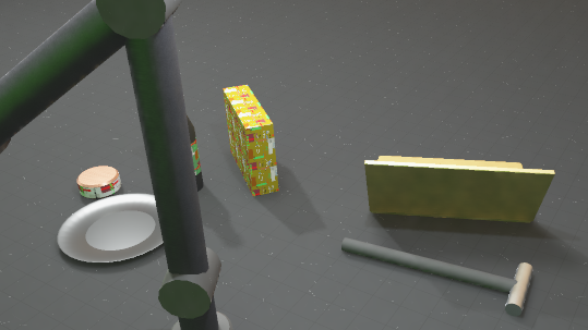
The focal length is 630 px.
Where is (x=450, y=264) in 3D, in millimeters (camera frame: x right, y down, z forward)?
(270, 172, 1074)

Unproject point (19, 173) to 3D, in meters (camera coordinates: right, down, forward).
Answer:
(-0.613, 0.021, 1.478)

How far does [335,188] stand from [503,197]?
14.48 inches

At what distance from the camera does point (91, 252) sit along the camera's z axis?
1.194 m

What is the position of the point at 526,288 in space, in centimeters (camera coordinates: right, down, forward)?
(38.4, 20.4, 101.5)

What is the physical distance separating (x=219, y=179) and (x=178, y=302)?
0.546m

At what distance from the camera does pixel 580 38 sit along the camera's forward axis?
6.740ft

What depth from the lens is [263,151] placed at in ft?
4.251

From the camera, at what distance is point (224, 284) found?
1106mm

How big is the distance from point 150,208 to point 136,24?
679 mm

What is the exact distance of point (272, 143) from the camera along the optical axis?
4.239 ft

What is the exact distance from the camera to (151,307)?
1.069 meters

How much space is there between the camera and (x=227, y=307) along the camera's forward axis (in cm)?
105.6

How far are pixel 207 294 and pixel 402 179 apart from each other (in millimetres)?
422

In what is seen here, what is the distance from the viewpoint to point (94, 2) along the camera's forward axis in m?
0.702

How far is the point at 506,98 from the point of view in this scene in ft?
5.538
